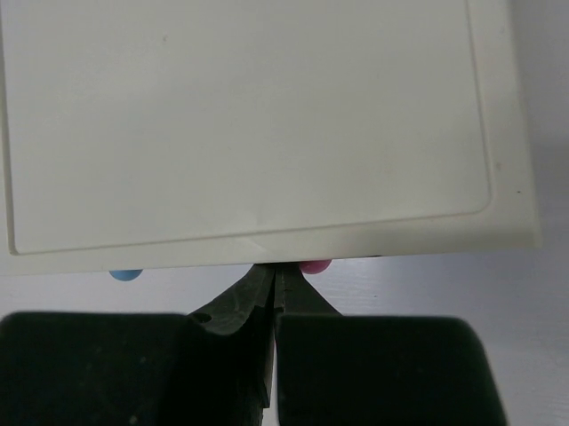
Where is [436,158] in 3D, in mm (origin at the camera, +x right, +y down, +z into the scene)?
(44, -16, 106)

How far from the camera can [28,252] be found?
0.530ft

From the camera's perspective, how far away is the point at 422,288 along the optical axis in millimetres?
245

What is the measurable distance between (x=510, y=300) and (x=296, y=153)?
0.191 m

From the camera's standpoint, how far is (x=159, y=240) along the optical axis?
0.447 feet

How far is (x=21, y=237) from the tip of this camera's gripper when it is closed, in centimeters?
12.4

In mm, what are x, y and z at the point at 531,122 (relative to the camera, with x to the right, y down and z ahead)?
(153, -57, 221)

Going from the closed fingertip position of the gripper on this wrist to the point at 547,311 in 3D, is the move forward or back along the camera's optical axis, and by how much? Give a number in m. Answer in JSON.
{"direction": "forward", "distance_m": 0.067}

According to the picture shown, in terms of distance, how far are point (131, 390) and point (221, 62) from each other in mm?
122

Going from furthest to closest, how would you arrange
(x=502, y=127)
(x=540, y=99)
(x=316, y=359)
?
(x=540, y=99) → (x=502, y=127) → (x=316, y=359)

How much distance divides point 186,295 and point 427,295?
0.693 feet

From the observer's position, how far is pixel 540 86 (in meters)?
0.220

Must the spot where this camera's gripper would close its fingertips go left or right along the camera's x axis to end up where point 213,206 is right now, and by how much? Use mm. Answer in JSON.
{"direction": "left", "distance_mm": 23}

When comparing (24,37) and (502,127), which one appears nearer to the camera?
(502,127)

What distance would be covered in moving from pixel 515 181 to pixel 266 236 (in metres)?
0.078

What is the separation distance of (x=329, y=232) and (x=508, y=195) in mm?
54

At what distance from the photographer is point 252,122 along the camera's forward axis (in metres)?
0.125

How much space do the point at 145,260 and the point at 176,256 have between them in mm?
15

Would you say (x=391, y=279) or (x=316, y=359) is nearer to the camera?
(x=316, y=359)

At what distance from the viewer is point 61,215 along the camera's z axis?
6.09 inches

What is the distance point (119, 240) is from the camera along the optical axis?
0.143 metres

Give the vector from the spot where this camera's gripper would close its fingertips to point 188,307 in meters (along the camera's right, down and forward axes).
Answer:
(-0.092, 0.072, 0.176)

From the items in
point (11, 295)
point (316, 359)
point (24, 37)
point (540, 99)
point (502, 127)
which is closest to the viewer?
point (316, 359)

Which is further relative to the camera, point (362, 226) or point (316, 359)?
point (362, 226)

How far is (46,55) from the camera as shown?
0.158 m

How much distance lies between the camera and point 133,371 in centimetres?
3.1

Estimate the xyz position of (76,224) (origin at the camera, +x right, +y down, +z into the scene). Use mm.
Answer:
(-95, 6, 151)
